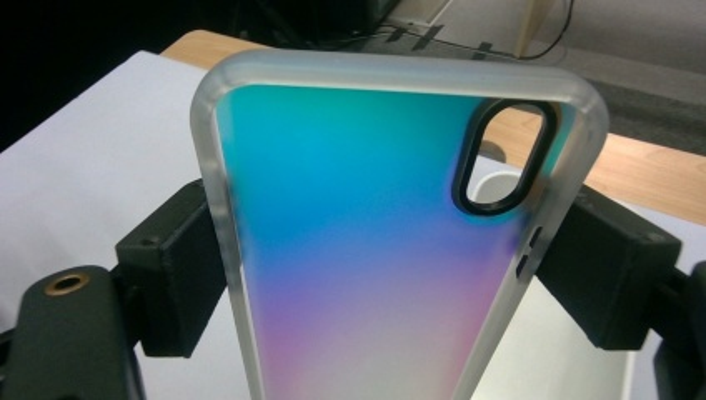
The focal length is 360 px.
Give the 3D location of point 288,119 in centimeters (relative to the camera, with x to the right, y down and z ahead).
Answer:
(-1.2, -1.5, 6.9)

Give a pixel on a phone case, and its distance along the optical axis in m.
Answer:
(358, 242), 0.086 m

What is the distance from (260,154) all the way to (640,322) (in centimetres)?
8.2

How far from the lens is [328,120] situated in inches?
2.71

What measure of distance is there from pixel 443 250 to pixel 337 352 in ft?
0.159

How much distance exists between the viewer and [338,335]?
0.103 metres

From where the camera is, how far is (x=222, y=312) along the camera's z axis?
31.1 centimetres

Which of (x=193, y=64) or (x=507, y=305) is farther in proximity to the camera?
(x=193, y=64)

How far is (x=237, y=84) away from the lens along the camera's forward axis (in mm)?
64

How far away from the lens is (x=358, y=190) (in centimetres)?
7.8

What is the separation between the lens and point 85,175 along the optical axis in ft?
1.417

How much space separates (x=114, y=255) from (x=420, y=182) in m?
0.386

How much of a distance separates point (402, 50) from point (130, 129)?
1343mm

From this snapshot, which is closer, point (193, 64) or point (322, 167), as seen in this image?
point (322, 167)

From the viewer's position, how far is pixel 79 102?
0.521m

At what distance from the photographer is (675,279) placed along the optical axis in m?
0.068

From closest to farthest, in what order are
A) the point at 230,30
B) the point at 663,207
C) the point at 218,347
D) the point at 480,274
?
the point at 480,274
the point at 218,347
the point at 663,207
the point at 230,30

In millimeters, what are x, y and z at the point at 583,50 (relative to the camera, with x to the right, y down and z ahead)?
(967, -622, 1502)
